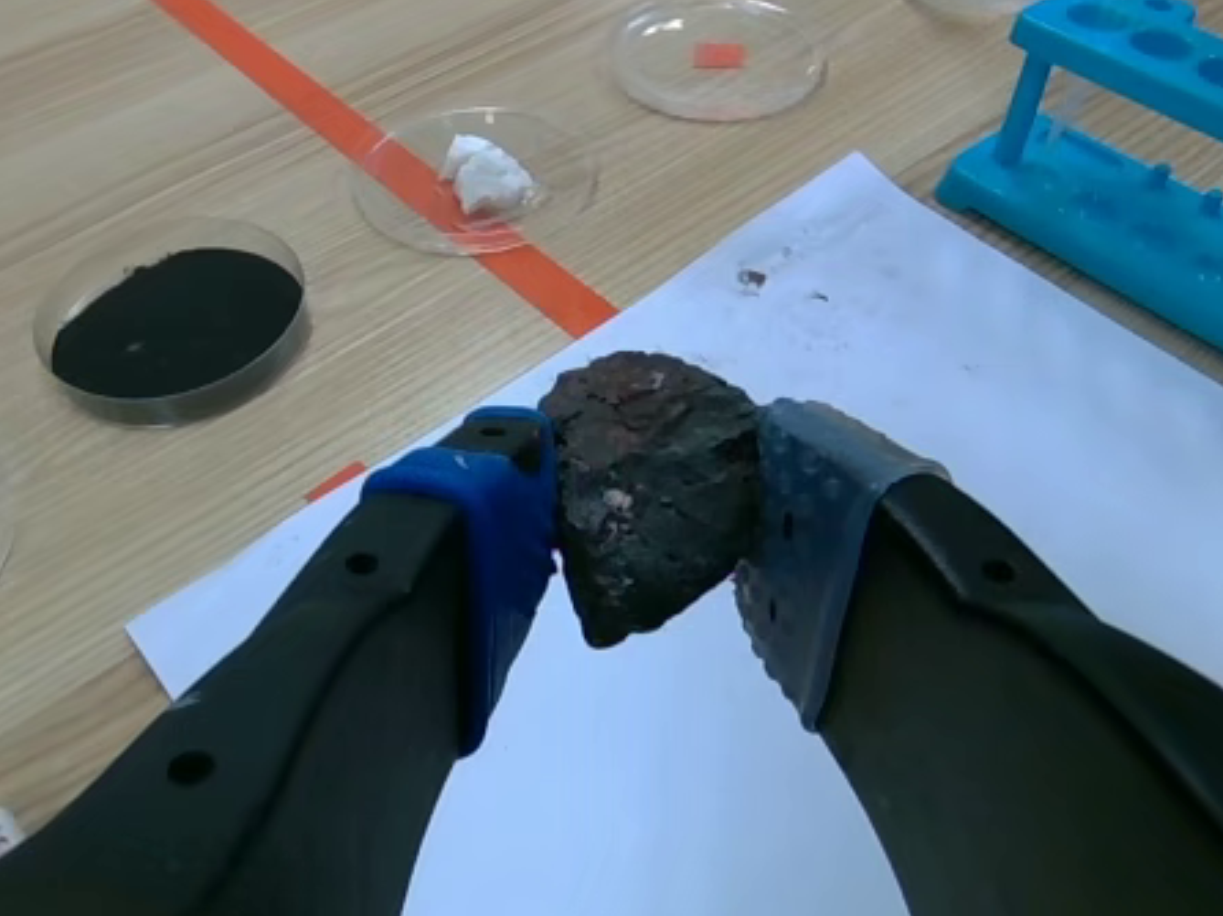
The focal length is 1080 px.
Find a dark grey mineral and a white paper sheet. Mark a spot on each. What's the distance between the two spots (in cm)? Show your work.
Dark grey mineral: pixel (659, 440), depth: about 13.9 cm
White paper sheet: pixel (654, 878), depth: about 23.9 cm
Offset across the image: about 9.6 cm
Depth offset = 23.9 - 13.9 = 10.0 cm
Total distance = sqrt(offset across the image^2 + depth offset^2) = sqrt(9.6^2 + 10.0^2) = 13.9 cm
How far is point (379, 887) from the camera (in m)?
0.100
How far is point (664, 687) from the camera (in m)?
0.269
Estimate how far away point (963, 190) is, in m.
0.379
